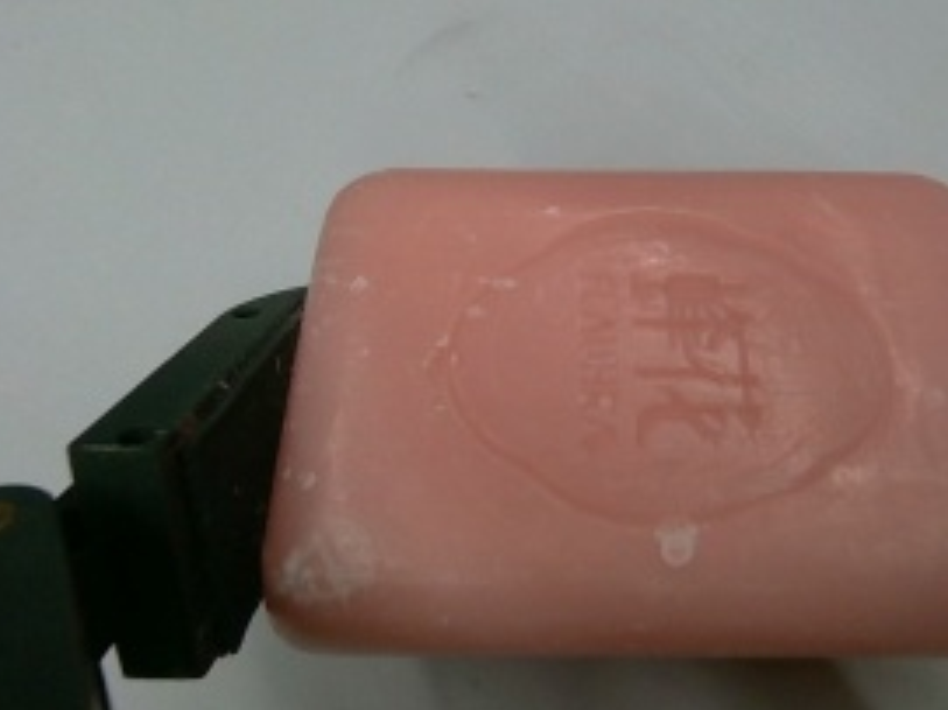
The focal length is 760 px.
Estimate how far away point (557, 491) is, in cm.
6.9
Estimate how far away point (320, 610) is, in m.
0.066
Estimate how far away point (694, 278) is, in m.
0.079
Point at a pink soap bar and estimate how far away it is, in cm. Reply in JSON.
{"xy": [662, 431], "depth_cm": 7.1}
